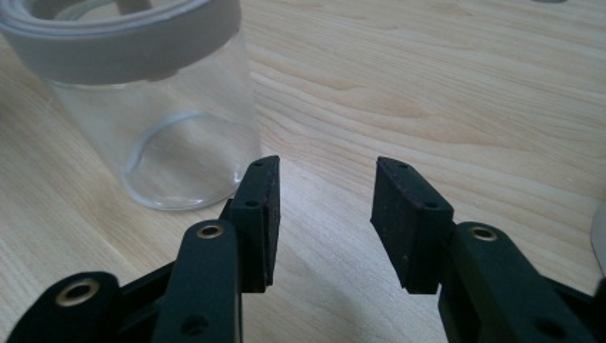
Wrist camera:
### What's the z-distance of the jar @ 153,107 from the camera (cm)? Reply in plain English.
From where the picture was taken, the jar @ 153,107 is about 10.6 centimetres away.

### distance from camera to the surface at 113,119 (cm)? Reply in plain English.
From where the picture was taken, the surface at 113,119 is about 10.9 centimetres away.

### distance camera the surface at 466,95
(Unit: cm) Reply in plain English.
Looking through the camera, the surface at 466,95 is about 21.0 centimetres away.

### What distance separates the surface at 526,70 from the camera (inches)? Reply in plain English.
In camera coordinates, the surface at 526,70 has a depth of 9.0 inches.

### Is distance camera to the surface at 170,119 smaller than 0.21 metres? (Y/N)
Y

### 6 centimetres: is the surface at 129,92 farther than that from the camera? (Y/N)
Y

